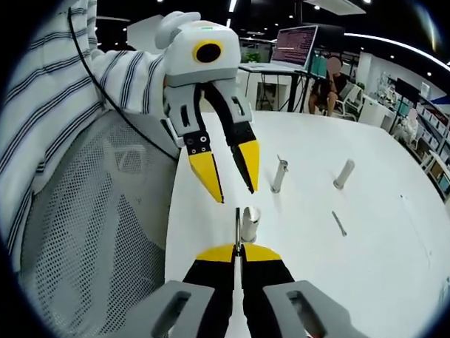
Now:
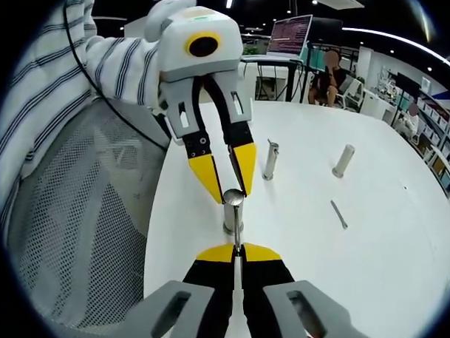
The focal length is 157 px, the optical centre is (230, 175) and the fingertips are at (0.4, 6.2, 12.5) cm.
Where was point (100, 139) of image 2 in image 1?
[113, 150]
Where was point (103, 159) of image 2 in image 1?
[117, 171]
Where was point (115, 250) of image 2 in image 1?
[130, 260]
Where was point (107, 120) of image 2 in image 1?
[121, 131]
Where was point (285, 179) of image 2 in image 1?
[291, 190]
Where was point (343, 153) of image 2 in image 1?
[344, 167]
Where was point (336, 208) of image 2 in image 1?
[337, 218]
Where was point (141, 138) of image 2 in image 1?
[154, 149]
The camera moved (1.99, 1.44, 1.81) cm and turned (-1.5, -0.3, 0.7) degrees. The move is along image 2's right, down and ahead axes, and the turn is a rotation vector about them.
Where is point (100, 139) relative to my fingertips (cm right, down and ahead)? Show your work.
In image 1: (113, 150)
Lens distortion: too large to triangulate
Depth by eye ≈ 17.6 cm
Right of the camera ≈ -20.2 cm
Down from the camera ≈ -5.6 cm
From the fingertips = (right, down, depth) − fingertips = (-20.2, -5.6, 17.6) − (0.4, 6.2, 12.5) = (-20.6, -11.8, 5.1) cm
Between the fingers? no
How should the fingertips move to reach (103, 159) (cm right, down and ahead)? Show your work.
In image 1: (117, 171)
Lens distortion: too large to triangulate
Depth by eye ≈ 17.8 cm
Right of the camera ≈ -19.2 cm
Down from the camera ≈ -2.4 cm
From the fingertips = (right, down, depth) − fingertips = (-19.2, -2.4, 17.8) − (0.4, 6.2, 12.5) = (-19.6, -8.6, 5.3) cm
Between the fingers? no
